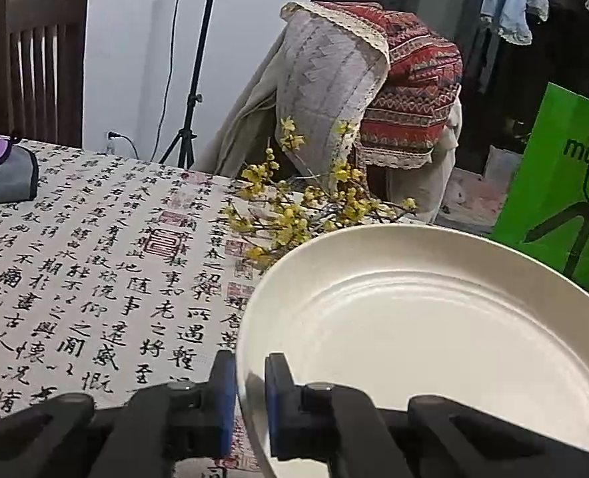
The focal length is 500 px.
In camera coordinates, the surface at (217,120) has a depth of 70 inches.
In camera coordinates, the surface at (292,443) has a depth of 4 inches.
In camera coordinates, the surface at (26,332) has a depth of 13 inches.
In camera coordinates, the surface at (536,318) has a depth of 9 inches.
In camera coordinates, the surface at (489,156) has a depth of 143 inches.
